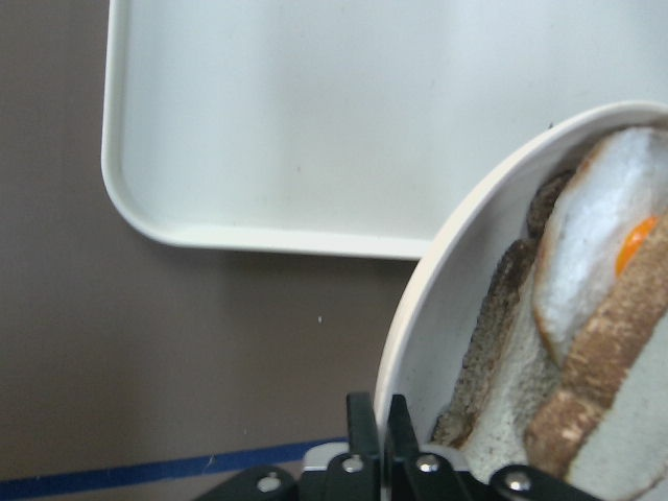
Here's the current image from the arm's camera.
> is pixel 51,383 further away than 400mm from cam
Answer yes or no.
No.
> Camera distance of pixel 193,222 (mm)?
224mm.
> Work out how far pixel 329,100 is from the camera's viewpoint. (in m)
0.243m.
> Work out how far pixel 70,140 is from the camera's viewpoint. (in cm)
20.5cm.
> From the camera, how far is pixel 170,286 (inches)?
8.9in.
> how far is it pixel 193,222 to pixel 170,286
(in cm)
3.2cm.
